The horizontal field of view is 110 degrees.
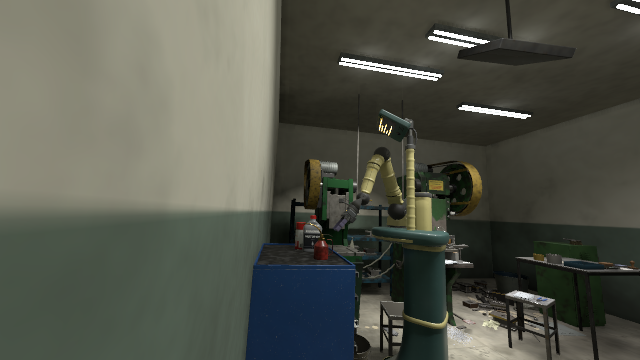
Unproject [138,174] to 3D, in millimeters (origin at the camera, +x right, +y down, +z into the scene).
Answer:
(-113, -3, 141)

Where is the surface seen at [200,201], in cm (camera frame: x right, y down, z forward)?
(-13.6, 2.4, 25.8)

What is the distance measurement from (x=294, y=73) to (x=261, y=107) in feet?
7.26

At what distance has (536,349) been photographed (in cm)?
218.5

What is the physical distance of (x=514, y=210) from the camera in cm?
449.0

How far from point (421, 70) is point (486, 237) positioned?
4.21m

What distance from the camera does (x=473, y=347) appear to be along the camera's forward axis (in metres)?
2.17

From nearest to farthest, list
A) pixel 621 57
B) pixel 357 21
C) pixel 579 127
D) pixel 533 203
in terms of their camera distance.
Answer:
pixel 357 21
pixel 621 57
pixel 579 127
pixel 533 203

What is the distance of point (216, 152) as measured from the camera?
0.31 m

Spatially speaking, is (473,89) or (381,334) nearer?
(381,334)

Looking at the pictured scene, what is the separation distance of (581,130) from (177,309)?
548.9cm

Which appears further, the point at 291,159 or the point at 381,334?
the point at 291,159

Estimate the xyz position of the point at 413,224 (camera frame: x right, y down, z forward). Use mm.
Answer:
(520, 248, 1262)

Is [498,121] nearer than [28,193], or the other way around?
[28,193]

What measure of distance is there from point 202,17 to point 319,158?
4243 mm

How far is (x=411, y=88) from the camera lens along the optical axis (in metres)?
3.02

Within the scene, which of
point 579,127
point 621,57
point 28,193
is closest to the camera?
point 28,193

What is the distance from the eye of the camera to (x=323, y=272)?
1.02 meters

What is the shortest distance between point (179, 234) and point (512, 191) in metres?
5.91

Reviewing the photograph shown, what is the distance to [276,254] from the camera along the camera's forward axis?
1285 millimetres

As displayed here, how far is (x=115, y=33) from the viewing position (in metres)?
0.11

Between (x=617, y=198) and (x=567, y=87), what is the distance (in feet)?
5.80

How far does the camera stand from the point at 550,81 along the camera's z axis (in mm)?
2738
